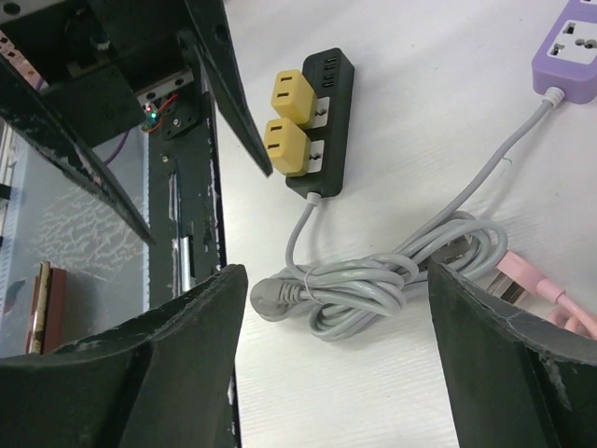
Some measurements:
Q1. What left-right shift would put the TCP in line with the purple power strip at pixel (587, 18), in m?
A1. 0.191 metres to the right.

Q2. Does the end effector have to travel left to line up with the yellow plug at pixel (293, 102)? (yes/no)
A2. Yes.

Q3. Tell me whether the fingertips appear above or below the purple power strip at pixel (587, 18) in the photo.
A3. Below.

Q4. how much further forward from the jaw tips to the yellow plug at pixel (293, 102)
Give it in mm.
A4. 237 millimetres.

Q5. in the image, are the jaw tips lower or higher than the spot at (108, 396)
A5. Higher.

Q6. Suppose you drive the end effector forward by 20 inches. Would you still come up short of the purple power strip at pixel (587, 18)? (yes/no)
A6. No.

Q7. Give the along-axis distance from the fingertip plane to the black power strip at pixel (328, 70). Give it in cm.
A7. 30.9 centimetres.

